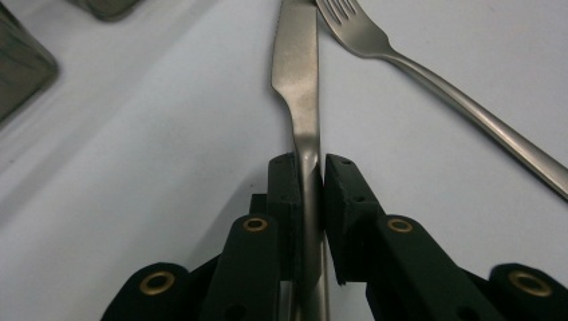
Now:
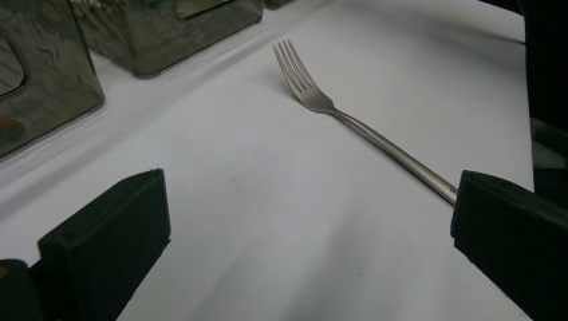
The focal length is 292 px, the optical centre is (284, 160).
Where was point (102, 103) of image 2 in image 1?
[57, 73]
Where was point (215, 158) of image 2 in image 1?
[222, 151]
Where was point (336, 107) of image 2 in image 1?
[394, 47]
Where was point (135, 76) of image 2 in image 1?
[98, 20]
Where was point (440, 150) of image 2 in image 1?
[549, 107]
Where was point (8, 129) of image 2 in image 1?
out of view
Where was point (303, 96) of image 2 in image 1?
[344, 33]
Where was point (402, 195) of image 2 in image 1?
[490, 192]
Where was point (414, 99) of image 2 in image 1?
[513, 16]
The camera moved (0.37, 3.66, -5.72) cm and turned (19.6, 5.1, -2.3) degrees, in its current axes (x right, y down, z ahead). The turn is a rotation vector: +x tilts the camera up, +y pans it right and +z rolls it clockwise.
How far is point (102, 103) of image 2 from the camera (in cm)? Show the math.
In image 1: (57, 73)
Lens distortion: small
With the camera's turn undone = (57, 73) rotated by (-19.6, -5.1, 2.3) degrees = (27, 163)
Shift in x = 27 - 102 = -75 px
Pixels from centre = 27 - 284 = -257 px
Depth = (focal length * move right - pixels from centre * move ahead) / shift = (292 * 0.37 - (-257) * (-5.72)) / (-75) = (108.04 - 1470.04) / (-75) = -1362 / (-75) = 18.2 cm
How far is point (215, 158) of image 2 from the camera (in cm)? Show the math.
In image 1: (222, 151)
Lens distortion: small
With the camera's turn undone = (222, 151) rotated by (-19.6, -5.1, 2.3) degrees = (189, 252)
Shift in y = 252 - 158 = 94 px
Pixels from centre = 252 - 160 = 92 px
Depth = (focal length * move down - pixels from centre * move ahead) / shift = (292 * 3.66 - 92 * (-5.72)) / 94 = (1068.72 - (-526.24)) / 94 = 1594.96 / 94 = 17.0 cm
